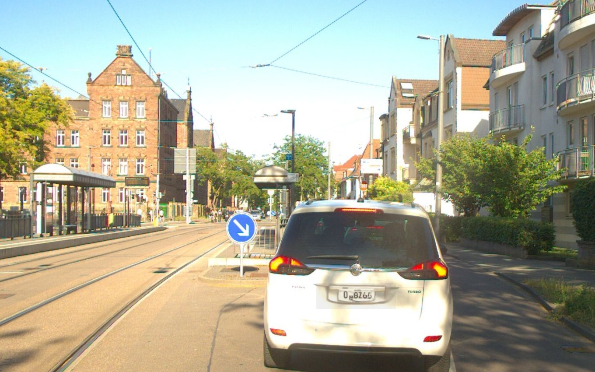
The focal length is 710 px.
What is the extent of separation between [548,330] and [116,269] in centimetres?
1208

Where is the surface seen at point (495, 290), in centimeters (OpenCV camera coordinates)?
(407, 205, 1433)

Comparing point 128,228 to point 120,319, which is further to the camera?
point 128,228

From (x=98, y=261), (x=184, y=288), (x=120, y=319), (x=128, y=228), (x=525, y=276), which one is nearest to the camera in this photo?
(x=120, y=319)

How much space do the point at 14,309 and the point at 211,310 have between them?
9.94 feet

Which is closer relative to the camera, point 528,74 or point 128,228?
point 528,74

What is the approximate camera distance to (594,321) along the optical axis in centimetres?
965

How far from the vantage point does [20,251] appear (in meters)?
23.1

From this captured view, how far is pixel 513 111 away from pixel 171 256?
2118cm

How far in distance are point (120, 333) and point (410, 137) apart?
185 feet

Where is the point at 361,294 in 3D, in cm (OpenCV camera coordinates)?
(58, 93, 634)

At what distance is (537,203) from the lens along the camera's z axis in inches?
1121

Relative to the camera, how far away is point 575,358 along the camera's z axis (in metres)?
7.73

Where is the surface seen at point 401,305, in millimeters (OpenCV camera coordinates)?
(914, 999, 6137)

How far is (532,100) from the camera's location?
34.3m

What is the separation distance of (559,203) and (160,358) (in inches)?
1051

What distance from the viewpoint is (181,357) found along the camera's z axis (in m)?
7.38

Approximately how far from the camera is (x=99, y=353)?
7.63 metres

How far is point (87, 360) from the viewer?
24.3ft

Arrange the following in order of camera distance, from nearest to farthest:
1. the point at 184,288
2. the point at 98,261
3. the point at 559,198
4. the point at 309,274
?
1. the point at 309,274
2. the point at 184,288
3. the point at 98,261
4. the point at 559,198

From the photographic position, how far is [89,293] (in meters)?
13.2

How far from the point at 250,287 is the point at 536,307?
5780mm

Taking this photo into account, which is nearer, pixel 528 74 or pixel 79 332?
pixel 79 332
